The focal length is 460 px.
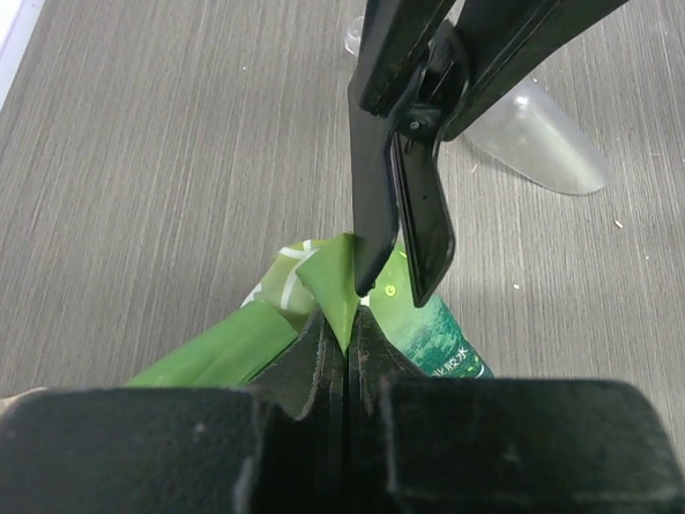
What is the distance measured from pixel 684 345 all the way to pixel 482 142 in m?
0.197

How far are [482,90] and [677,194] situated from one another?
0.318 meters

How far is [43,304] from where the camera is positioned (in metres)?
0.317

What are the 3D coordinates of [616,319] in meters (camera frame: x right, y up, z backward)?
(0.187, -0.043, -0.303)

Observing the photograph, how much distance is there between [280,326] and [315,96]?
268 mm

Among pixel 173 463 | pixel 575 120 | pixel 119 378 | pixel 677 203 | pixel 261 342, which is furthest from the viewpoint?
pixel 575 120

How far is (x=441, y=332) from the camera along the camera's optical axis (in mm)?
167

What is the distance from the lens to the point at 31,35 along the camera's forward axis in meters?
0.399

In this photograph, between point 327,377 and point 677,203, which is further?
point 677,203

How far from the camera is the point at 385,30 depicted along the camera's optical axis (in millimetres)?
96

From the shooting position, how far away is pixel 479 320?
12.02 inches

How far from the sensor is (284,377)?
0.084 m

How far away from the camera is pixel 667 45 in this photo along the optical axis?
37.9cm

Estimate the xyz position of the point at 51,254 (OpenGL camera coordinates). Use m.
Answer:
(-0.210, 0.002, -0.329)

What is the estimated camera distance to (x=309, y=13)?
1.310 ft

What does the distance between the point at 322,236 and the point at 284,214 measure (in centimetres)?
3.3

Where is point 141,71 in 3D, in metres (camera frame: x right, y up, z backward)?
(-0.169, 0.156, -0.382)

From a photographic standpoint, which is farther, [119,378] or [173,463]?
[119,378]

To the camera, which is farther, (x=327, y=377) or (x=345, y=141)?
(x=345, y=141)

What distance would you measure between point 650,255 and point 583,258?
0.049 meters

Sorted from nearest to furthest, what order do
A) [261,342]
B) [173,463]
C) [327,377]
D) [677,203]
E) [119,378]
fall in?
[173,463] < [327,377] < [261,342] < [119,378] < [677,203]

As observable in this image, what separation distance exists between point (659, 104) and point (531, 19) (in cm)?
36.3

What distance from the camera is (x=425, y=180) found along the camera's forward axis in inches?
4.41
